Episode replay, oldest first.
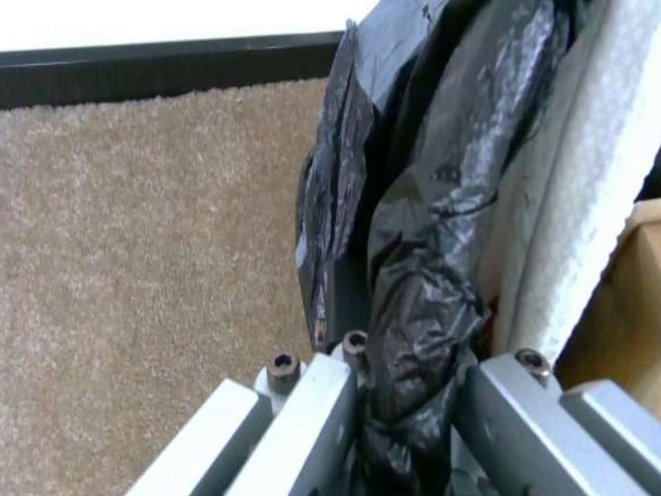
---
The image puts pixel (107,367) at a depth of 33 centimeters.
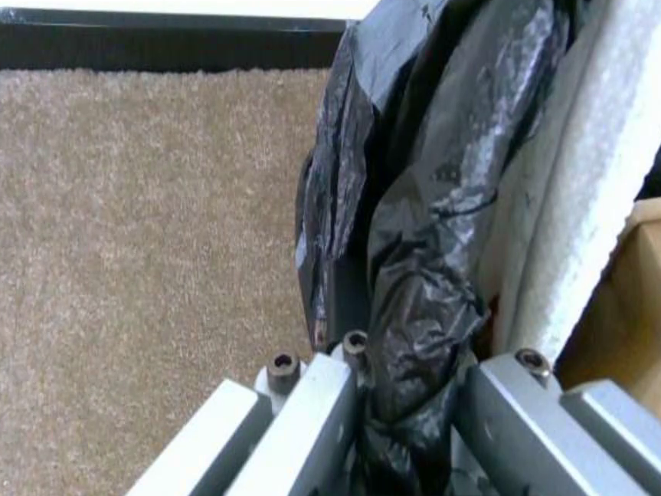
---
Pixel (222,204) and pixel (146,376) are 13 centimeters apart.
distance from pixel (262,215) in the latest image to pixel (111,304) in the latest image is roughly 14 centimeters
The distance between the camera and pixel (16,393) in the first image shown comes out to 31 centimeters.
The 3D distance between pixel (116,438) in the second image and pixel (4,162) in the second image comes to 20 centimeters.
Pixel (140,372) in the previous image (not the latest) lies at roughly 33 centimeters from the camera.
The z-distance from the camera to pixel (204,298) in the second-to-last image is 35 centimeters.
